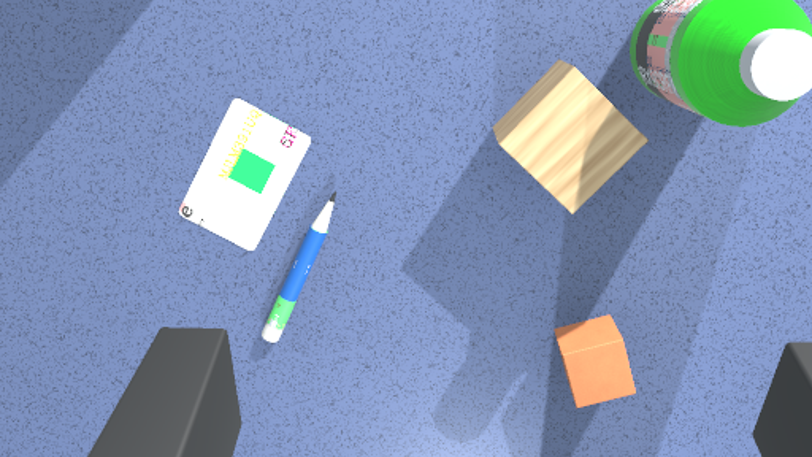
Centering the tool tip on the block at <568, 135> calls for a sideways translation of 6.0 cm right.
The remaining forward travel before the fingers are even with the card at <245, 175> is 32.3 cm.
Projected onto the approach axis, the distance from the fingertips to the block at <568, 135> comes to 27.8 cm.
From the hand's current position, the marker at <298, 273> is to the left.
